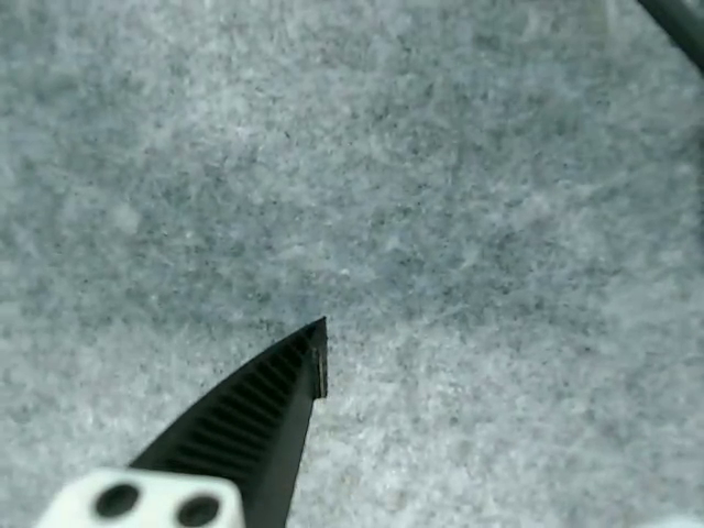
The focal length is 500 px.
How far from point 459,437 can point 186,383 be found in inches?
2.82

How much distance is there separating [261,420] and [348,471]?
0.048 meters

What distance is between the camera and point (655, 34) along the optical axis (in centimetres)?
10.3

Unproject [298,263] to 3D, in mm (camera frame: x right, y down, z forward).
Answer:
(-13, 0, 119)

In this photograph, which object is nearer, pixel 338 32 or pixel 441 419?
pixel 338 32

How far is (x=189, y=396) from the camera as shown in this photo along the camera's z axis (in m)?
0.130

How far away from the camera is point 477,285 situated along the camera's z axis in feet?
0.388

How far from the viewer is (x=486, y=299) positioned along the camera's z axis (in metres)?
0.119

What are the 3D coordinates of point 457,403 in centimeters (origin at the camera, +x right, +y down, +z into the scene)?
(2.7, 3.5, 12.6)

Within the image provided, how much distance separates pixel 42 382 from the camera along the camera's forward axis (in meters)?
0.132

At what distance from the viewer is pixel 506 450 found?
0.129m

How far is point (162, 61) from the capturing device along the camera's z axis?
0.110m

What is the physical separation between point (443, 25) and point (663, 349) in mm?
91

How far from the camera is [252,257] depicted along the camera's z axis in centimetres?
12.0

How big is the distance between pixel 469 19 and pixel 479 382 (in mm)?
83

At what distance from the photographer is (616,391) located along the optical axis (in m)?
0.123

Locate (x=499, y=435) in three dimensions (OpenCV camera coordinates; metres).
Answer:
(0.038, 0.044, 0.128)

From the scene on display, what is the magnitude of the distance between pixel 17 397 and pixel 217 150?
0.288 feet

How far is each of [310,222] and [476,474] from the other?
7.9 centimetres

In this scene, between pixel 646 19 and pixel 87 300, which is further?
pixel 87 300
